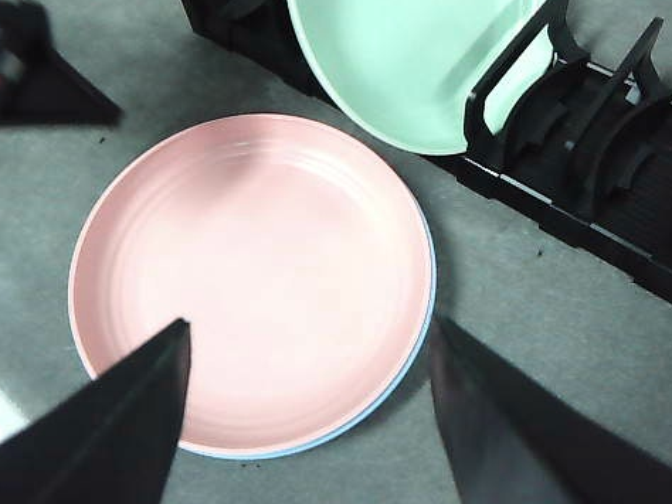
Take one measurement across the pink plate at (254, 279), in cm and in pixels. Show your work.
True size ≈ 20.2 cm
Edge pixels: (118, 175), (393, 390)
Size in pixels = √((393 - 118)² + (390 - 175)²) = 349 px
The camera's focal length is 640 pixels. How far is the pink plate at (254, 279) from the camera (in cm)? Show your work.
Distance = focal length · true size / size in pixels = 640 · 20.2 / 349 = 37.0 cm
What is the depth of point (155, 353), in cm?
10.5
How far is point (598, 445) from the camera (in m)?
0.076
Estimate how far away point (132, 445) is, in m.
0.092
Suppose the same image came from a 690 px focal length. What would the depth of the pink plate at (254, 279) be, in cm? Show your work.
Distance = focal length · true size / size in pixels = 690 · 20.2 / 349 = 39.9 cm
